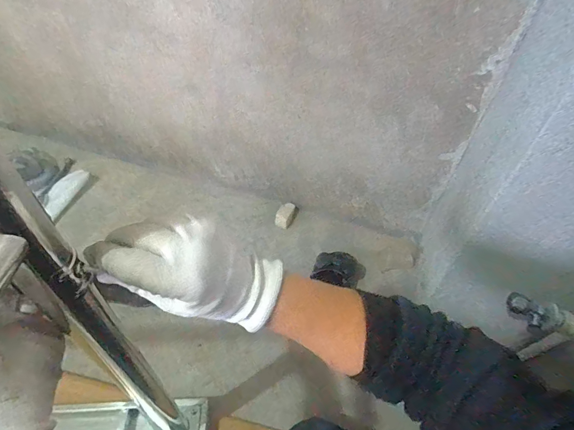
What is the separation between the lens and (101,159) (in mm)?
1222

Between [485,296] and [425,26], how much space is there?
551 mm

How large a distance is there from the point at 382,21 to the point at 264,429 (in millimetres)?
821

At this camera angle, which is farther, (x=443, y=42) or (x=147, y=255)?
(x=443, y=42)

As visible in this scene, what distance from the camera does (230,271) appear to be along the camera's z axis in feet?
0.878

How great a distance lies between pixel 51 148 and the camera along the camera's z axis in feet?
4.125

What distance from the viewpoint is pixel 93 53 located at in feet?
3.008

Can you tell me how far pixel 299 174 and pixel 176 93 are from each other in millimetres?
388

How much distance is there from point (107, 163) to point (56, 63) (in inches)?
13.11

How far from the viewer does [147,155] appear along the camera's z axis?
1134 millimetres

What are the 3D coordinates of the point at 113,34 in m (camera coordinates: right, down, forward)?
(-0.414, -0.432, 0.854)

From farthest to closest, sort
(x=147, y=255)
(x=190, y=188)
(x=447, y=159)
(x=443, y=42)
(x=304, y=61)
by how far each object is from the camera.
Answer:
(x=190, y=188) → (x=447, y=159) → (x=304, y=61) → (x=443, y=42) → (x=147, y=255)

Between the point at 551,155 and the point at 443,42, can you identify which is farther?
the point at 443,42

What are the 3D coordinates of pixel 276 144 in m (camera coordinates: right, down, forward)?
(-0.027, -0.188, 0.954)

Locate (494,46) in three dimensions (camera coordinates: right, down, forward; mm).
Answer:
(382, -311, 658)

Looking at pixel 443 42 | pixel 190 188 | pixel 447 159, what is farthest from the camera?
pixel 190 188

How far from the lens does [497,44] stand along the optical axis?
65.5 cm

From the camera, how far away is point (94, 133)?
1125 millimetres

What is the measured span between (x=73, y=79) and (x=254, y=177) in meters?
0.573

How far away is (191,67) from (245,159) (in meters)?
0.280

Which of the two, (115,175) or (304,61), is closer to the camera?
(304,61)

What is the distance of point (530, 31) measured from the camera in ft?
2.003

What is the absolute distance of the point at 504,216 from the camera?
1.951 feet
